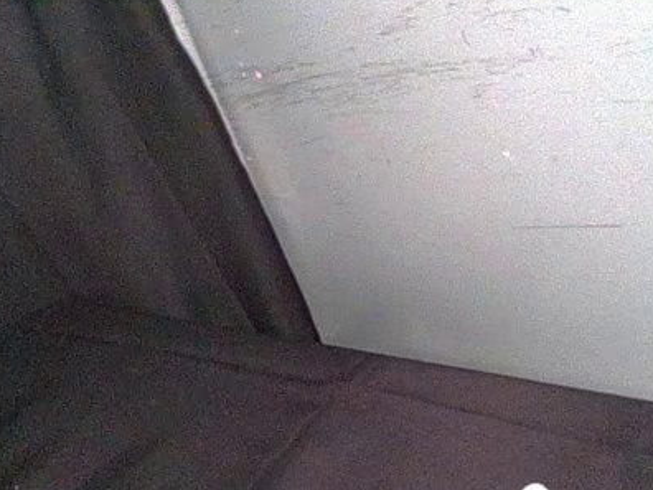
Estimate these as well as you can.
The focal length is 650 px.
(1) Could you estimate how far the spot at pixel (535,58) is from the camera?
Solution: 641 mm.
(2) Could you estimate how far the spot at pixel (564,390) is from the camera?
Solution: 420 mm.
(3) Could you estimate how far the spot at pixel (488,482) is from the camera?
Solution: 375 mm.
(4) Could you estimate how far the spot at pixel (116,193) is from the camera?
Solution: 938 mm.
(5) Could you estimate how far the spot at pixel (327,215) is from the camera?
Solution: 940 mm.
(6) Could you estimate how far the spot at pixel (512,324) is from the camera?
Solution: 834 mm.
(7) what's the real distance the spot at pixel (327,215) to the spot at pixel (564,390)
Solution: 560 mm.
